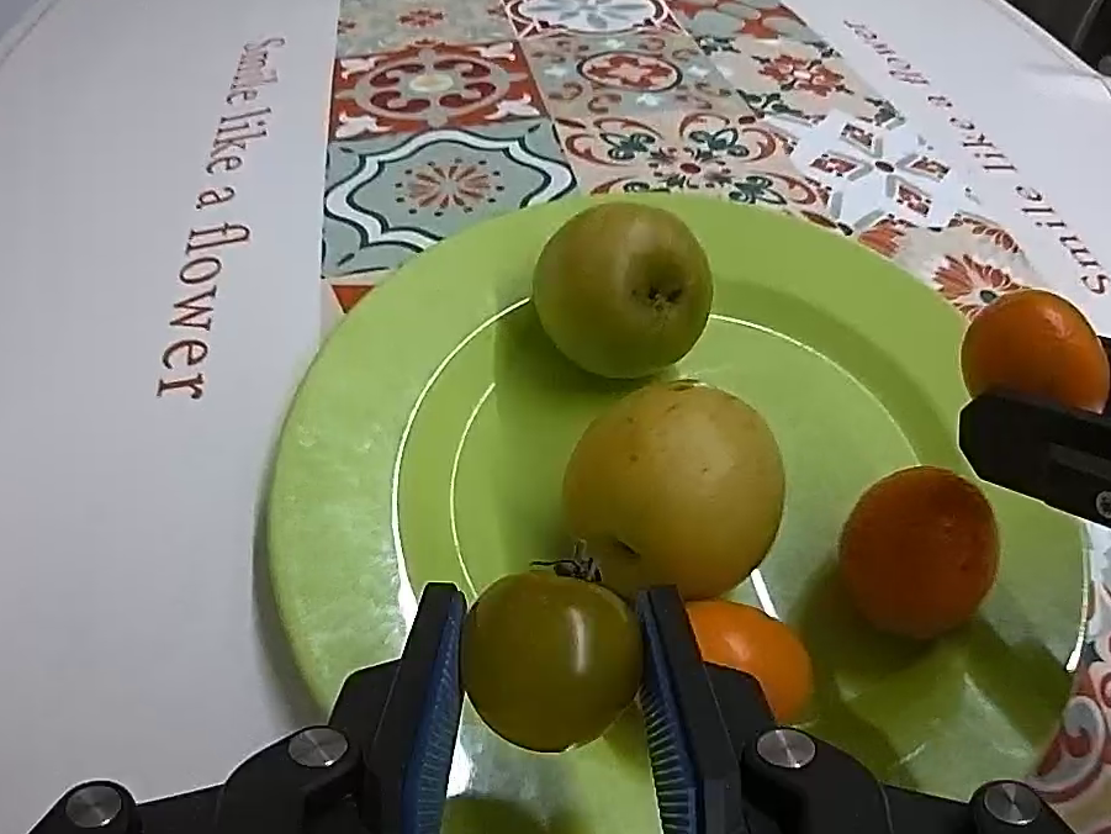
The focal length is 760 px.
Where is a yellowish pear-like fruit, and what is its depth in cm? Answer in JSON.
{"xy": [671, 487], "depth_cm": 14.8}
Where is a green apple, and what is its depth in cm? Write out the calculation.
Location: (619, 288)
Edges: (570, 217), (677, 362)
Size in the image = sqrt((677 - 570)^2 + (362 - 217)^2) = 180 px
Actual size: about 4.8 cm
Distance = focal length * actual size / size in the image = 760 * 4.8 / 180 = 20.3 cm
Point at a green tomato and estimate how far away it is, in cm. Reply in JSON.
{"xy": [554, 663], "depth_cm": 10.1}
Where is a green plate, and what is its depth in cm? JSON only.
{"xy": [336, 513], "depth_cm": 17.4}
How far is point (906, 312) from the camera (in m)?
0.226
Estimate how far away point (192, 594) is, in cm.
17.8
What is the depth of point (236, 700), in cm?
16.1
